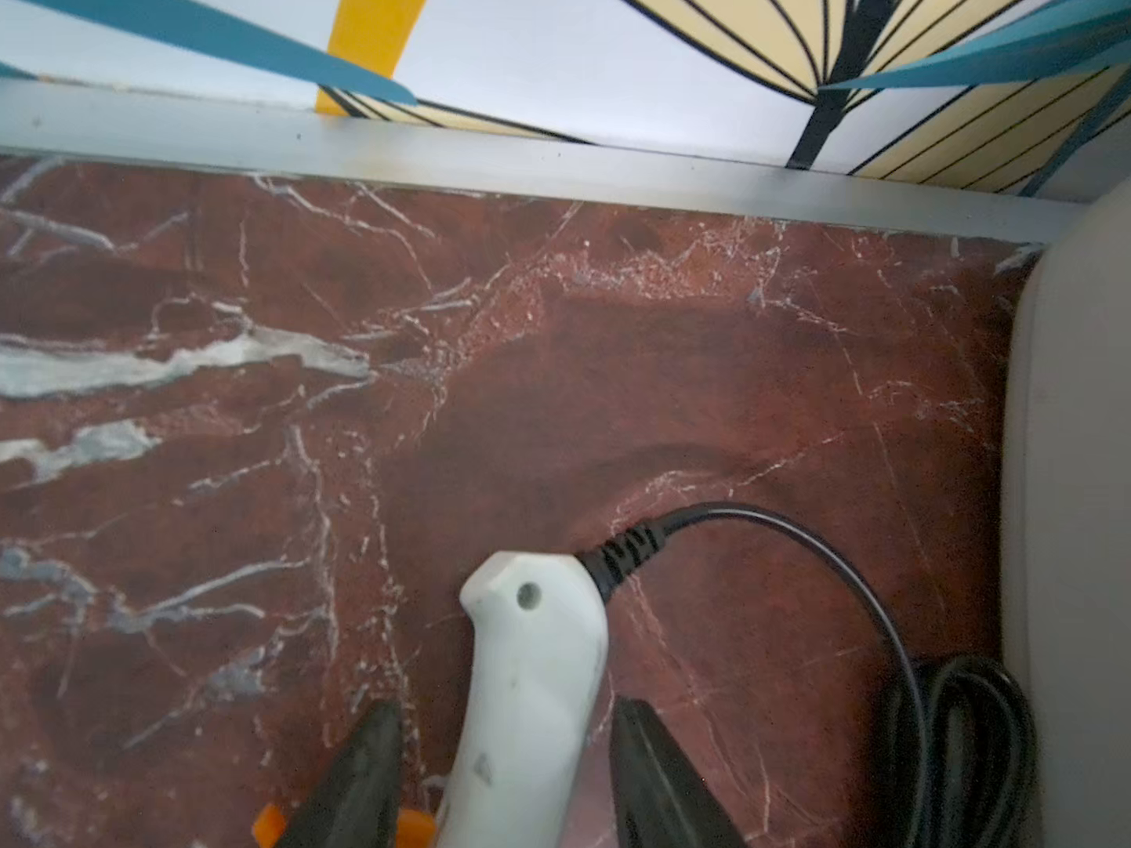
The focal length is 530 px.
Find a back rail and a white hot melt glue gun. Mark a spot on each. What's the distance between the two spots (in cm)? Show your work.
Back rail: at (489, 152), depth: about 16.0 cm
White hot melt glue gun: at (527, 690), depth: about 9.3 cm
Offset in the image plane: about 12.1 cm
Depth offset = 16.0 - 9.3 = 6.7 cm
Distance = sqrt(offset in the image plane^2 + depth offset^2) = sqrt(12.1^2 + 6.7^2) = 13.8 cm
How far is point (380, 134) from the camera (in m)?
0.154
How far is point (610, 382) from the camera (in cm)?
13.7
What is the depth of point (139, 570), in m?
0.106
